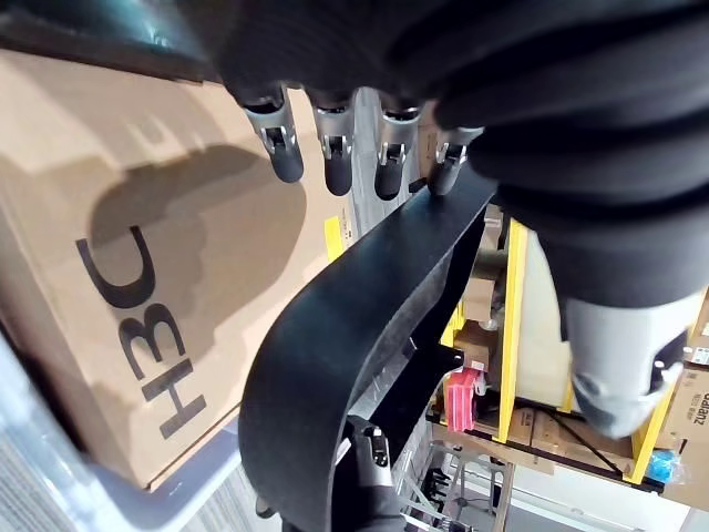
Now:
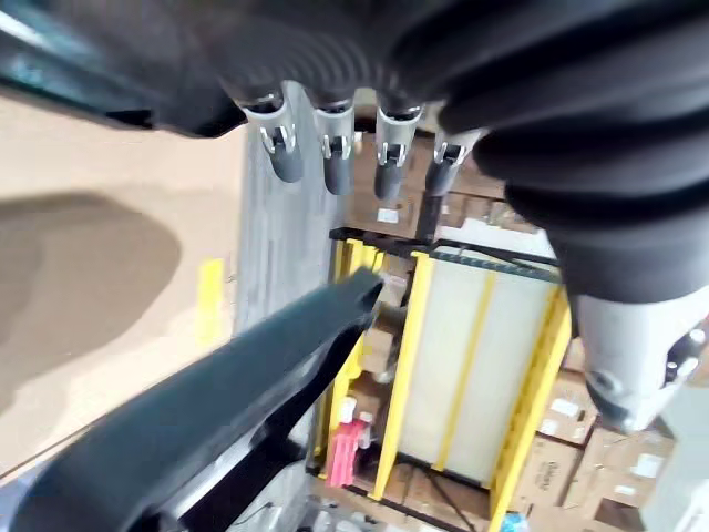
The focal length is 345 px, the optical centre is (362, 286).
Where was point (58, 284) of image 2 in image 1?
[219, 244]
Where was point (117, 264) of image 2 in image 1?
[258, 221]
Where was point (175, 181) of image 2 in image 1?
hidden
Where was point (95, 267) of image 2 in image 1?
[243, 226]
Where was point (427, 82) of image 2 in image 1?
on the gripper
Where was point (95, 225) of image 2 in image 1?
[235, 186]
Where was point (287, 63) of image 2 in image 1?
on the gripper
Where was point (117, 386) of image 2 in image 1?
hidden
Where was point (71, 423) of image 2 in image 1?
hidden
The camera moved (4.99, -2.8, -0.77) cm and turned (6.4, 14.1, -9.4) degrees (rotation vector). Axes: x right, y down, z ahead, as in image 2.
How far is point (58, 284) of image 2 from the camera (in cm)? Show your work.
Same point in image 1: (219, 244)
Lens distortion: small
Without the rotation = (219, 244) rotated by (-6.4, -14.1, 9.4) degrees = (116, 246)
Parallax in x = 116 - 58 = 58 px
Pixels from centre = 116 - 362 = -246 px
Depth = (focal length · move right - pixels from centre · move ahead) / parallax = (345 · 4.99 - (-246) · (-0.77)) / 58 = (1721.55 - 189.42) / 58 = 1532.13 / 58 = 26.4 cm
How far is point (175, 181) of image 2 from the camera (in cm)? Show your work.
Same point in image 1: hidden, so can't triangulate
Estimated depth ≈ 35.2 cm
